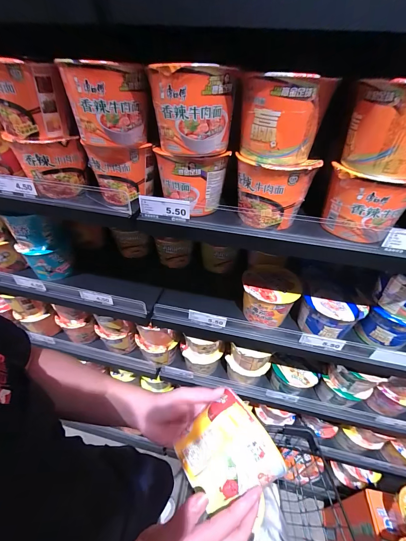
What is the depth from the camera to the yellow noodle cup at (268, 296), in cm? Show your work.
Opposite edges: (272, 265), (272, 327)
Actual size parallel to the image plane ≈ 15.1 cm
Size in pixels = 327 - 265 = 62 px
Focal length ≈ 250 px
Distance from the camera = focal length * actual size / size in pixels = 250 * 15.1 / 62 = 60.9 cm
